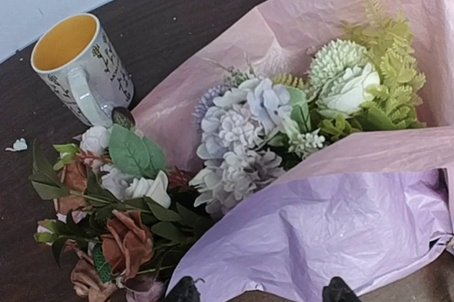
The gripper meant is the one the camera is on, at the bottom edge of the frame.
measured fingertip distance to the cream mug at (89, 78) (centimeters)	27.1
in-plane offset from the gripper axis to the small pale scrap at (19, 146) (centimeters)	34.2 to the left / 5.5 down
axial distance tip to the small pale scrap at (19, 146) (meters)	0.226
